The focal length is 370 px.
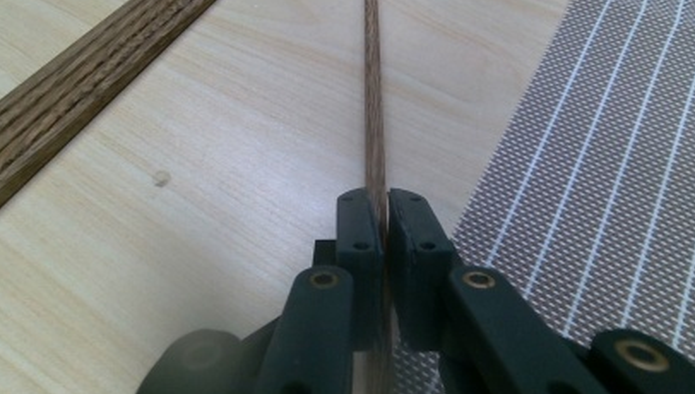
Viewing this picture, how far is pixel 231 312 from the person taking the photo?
0.11 m

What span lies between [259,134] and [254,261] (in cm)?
4.6

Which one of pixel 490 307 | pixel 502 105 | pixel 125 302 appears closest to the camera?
pixel 490 307

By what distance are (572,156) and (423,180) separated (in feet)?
0.17

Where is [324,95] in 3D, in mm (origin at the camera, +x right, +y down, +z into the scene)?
(-9, -38, 138)

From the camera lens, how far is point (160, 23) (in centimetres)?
15.0

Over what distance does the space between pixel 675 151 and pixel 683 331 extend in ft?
0.19

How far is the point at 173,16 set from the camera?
152mm

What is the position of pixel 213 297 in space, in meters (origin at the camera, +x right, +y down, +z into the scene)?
(-0.040, 0.030, 0.110)

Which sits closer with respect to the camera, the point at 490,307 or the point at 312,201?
the point at 490,307

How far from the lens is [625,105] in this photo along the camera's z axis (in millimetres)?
132

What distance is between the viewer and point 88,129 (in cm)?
13.5

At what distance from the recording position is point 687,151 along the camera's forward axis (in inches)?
4.85

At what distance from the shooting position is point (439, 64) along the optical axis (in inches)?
5.61

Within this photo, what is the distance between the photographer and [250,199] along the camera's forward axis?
122mm

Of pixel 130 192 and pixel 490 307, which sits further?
pixel 130 192

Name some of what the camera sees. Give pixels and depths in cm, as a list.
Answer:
- chopstick [375,95]: 13.7 cm
- placemat [599,163]: 12.3 cm

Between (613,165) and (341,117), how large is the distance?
92 millimetres
